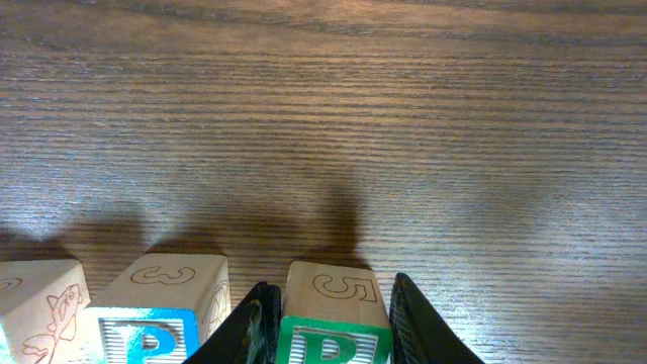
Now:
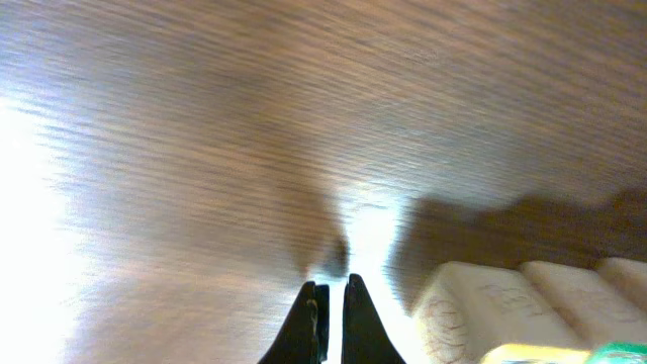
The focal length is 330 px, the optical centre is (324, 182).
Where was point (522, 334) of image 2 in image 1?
out of view
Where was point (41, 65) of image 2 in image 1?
out of view
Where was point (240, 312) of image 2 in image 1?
out of view
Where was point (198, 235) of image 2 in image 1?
out of view
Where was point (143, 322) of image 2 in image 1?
out of view
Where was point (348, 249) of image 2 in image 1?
out of view
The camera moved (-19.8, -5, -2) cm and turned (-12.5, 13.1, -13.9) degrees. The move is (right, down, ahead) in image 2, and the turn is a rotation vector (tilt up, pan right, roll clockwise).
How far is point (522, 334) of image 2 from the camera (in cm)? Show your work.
In image 1: out of view, so can't triangulate
Depth ≈ 8.3 cm
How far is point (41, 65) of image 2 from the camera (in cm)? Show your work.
In image 1: out of view, so can't triangulate
Depth ≈ 6.5 cm
